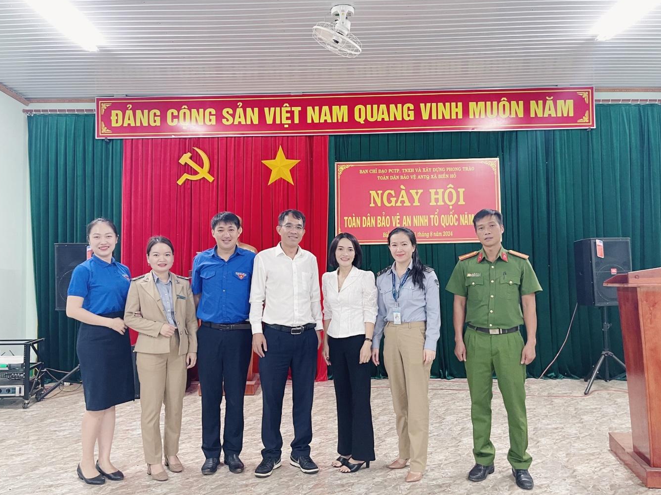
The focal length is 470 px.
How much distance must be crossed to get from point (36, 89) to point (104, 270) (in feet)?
11.5

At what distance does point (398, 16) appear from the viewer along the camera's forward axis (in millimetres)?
3508

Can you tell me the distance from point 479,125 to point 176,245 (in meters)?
3.37

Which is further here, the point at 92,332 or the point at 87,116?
the point at 87,116

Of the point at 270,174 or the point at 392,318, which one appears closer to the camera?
the point at 392,318

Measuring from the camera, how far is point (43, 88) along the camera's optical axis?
480 centimetres

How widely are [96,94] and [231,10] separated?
2.38 meters

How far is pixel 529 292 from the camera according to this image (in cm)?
248

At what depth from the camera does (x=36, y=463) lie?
2709 millimetres

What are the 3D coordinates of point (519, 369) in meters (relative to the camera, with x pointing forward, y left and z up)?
(2.40, -0.96, -0.62)

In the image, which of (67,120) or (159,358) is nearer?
(159,358)

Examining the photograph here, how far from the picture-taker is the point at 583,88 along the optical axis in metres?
4.75

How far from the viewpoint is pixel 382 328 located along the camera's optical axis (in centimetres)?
259

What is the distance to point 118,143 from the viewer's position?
506cm

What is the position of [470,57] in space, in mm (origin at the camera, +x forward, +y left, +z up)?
(4205, -1239, 1689)

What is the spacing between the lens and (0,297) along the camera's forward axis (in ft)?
15.1

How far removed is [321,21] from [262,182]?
1.87 m

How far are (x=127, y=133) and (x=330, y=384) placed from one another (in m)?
3.35

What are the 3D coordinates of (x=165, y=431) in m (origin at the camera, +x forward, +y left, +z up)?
(2.50, 0.89, -1.00)

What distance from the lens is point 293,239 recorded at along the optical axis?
2.53 m

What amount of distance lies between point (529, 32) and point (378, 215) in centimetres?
209
